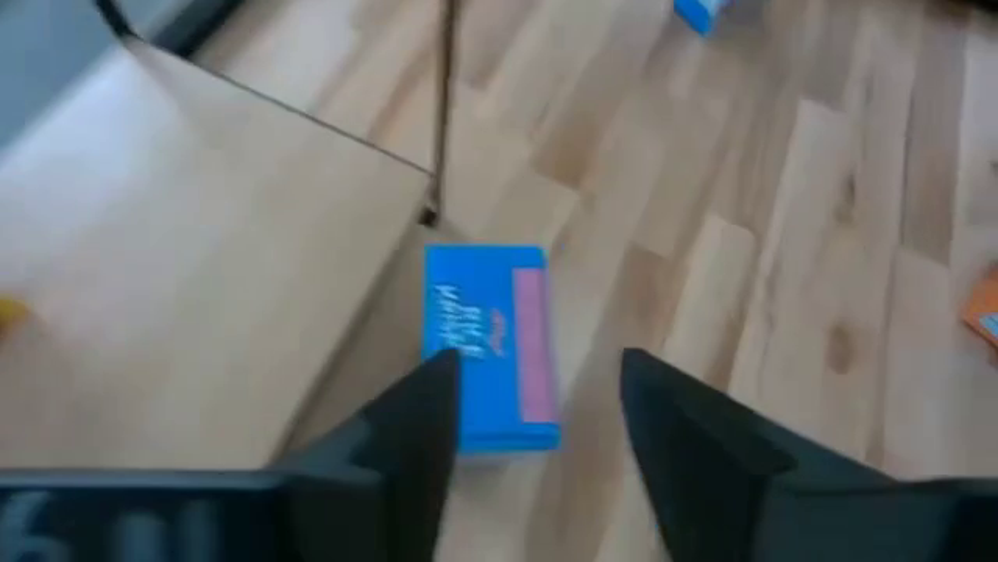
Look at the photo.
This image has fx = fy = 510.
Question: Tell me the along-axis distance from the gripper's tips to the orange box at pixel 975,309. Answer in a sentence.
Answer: Ignoring sideways offset, the orange box at pixel 975,309 is ahead of the fingertips along the gripper's pointing direction by 221 millimeters.

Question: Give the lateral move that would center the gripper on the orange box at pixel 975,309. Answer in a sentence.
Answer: I need to move sideways to line up with the orange box at pixel 975,309, and the move is 313 millimeters right.

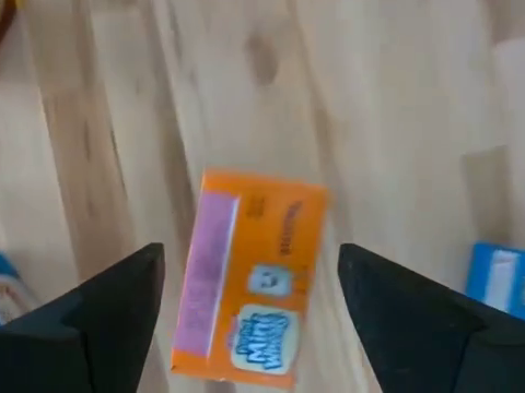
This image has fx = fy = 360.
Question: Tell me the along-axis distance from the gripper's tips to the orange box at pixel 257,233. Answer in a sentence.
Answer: Ignoring sideways offset, the orange box at pixel 257,233 is ahead of the fingertips along the gripper's pointing direction by 12 millimeters.

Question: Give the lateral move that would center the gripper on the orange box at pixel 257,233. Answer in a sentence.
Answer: I need to move sideways to line up with the orange box at pixel 257,233, and the move is 1 millimeter right.

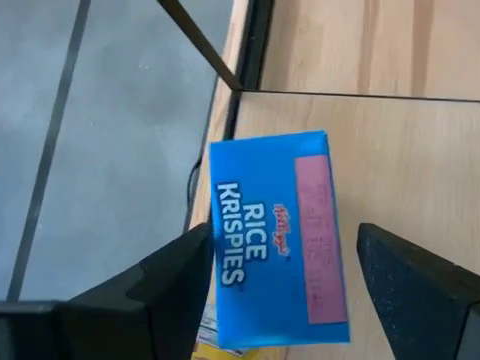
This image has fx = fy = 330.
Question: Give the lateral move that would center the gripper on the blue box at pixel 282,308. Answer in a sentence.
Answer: I need to move sideways to line up with the blue box, and the move is 4 millimeters left.

